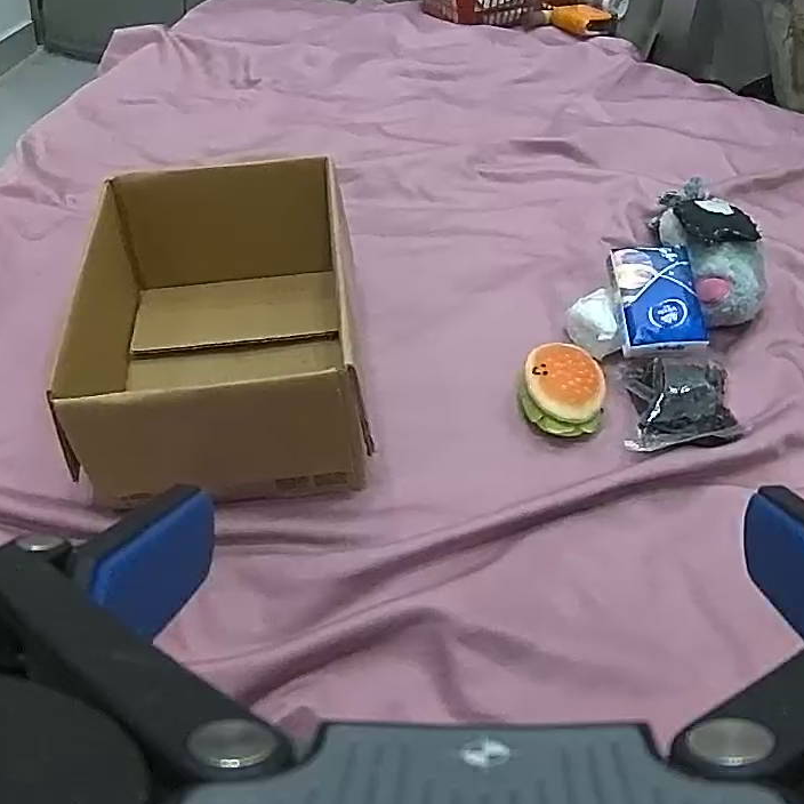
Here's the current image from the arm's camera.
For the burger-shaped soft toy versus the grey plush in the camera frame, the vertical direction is down.
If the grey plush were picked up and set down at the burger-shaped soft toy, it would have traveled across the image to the left.
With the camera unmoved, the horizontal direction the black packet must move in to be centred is left.
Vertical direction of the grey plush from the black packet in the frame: up
